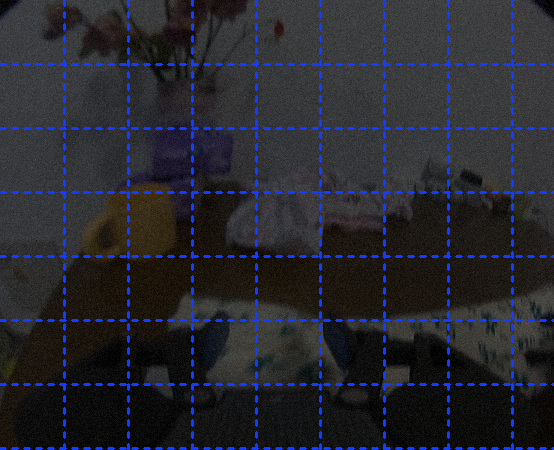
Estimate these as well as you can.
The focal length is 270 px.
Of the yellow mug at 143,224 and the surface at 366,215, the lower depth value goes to the yellow mug at 143,224.
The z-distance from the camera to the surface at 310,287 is 30.2 cm.
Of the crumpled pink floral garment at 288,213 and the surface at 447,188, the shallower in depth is the crumpled pink floral garment at 288,213.
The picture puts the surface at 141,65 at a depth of 49.3 cm.
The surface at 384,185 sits 52.4 cm from the camera.
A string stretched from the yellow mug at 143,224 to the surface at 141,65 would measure 45.2 cm.
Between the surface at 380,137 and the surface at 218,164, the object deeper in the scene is the surface at 380,137.
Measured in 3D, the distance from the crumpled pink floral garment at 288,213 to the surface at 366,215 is 20.9 cm.
